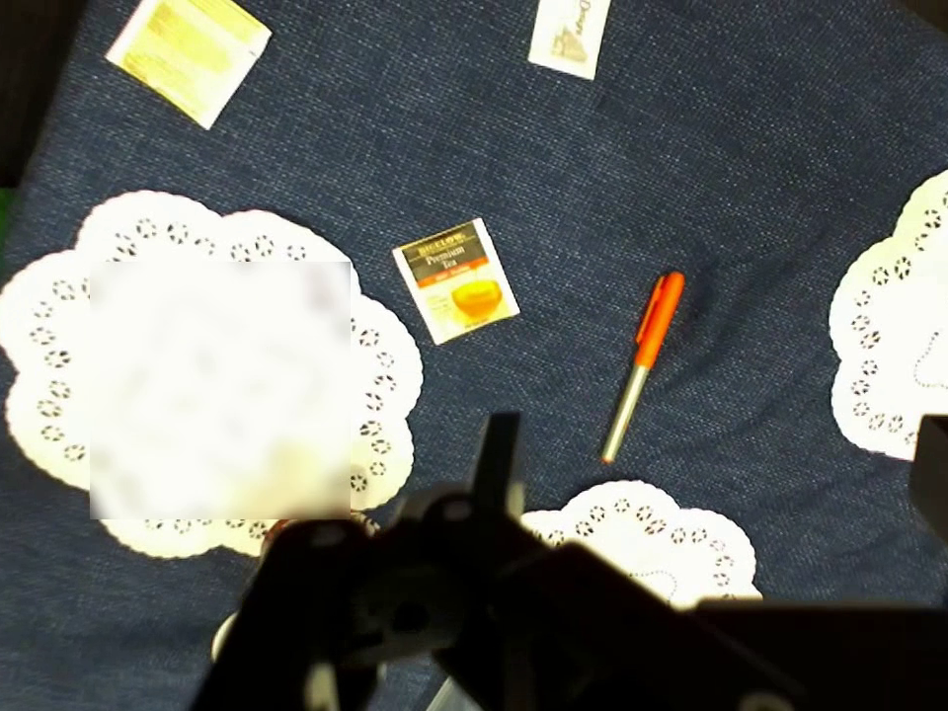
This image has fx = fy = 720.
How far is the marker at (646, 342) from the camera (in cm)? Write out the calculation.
Physical size ≈ 13.6 cm
Edge pixels: (601, 458), (675, 271)
Size in the image = √((675 − 601)² + (458 − 271)²) = 201 px
Depth = focal length × physical size ÷ size in the image = 720 × 13.6 ÷ 201 = 48.7 cm
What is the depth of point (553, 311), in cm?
45.7
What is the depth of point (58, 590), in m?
0.489
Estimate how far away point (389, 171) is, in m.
0.414
